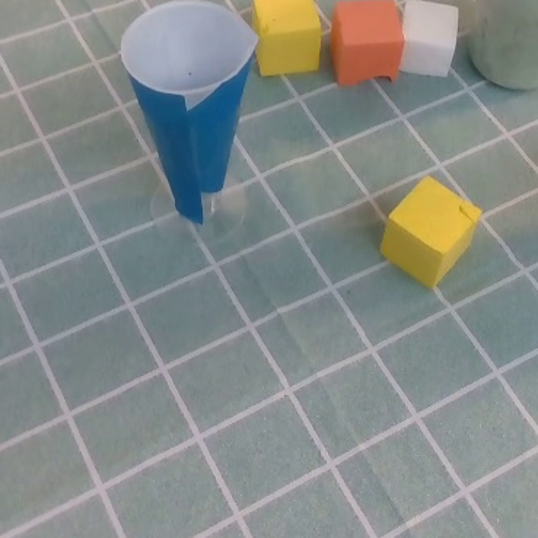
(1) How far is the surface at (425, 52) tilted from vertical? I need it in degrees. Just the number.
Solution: 2
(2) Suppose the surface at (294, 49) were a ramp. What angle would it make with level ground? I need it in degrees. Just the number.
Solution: 88
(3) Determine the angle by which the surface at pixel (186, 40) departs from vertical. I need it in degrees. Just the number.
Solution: 23
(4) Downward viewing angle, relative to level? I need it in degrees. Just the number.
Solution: 60
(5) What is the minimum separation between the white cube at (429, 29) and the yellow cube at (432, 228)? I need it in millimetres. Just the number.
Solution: 102
